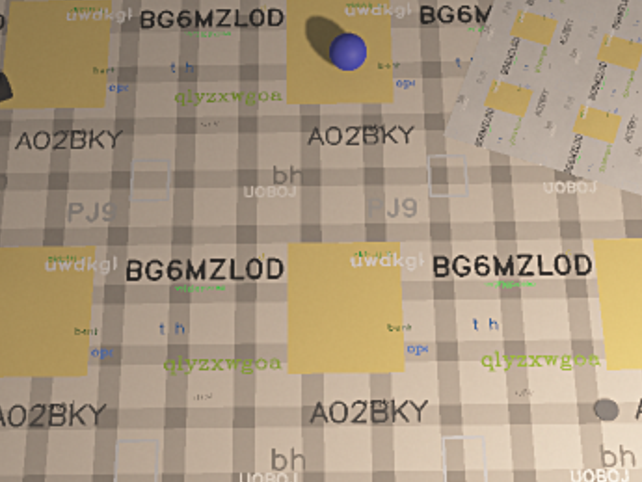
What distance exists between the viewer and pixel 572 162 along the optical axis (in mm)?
1241

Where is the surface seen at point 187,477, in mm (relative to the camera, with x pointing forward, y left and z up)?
(1115, 104, -183)

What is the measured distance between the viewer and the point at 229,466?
1119 millimetres

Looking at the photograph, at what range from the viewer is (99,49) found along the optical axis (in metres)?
1.30

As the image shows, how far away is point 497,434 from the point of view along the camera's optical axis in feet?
3.70

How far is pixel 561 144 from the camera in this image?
124.9 cm

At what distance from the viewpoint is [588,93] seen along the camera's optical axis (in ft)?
4.18

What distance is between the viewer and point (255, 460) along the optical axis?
1121 millimetres

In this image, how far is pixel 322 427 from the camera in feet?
3.72
